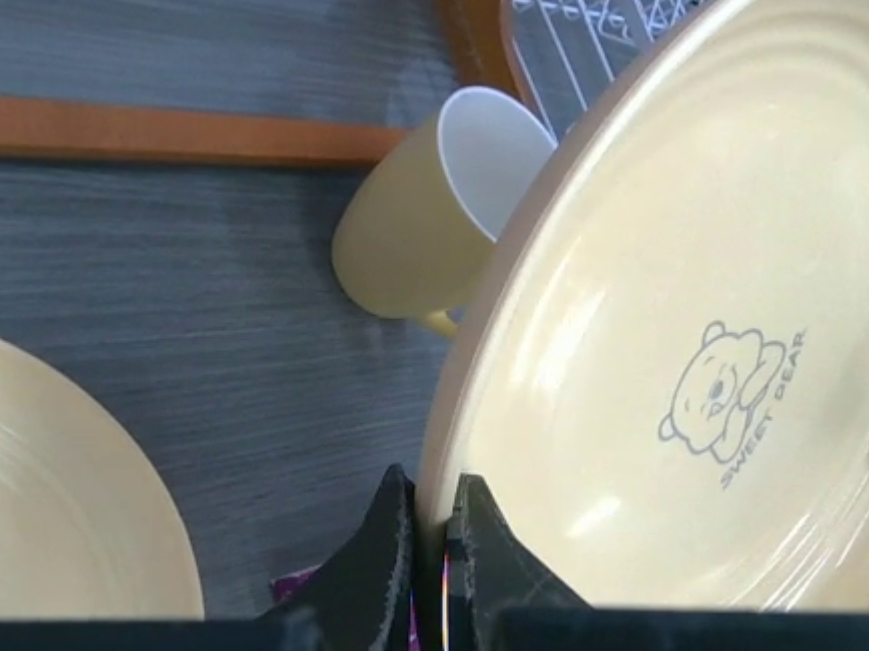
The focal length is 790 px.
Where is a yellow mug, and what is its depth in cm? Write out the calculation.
Pixel: (413, 219)
Endpoints: (376, 313), (500, 91)
Apparent size = sqrt((500 - 376)^2 + (313 - 91)^2) = 254 px
Physical size: about 11.5 cm
Distance from the camera = focal length * physical size / apparent size = 790 * 11.5 / 254 = 35.8 cm
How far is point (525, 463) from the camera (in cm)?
15.8
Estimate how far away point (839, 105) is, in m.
0.166
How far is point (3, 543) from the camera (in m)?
0.242
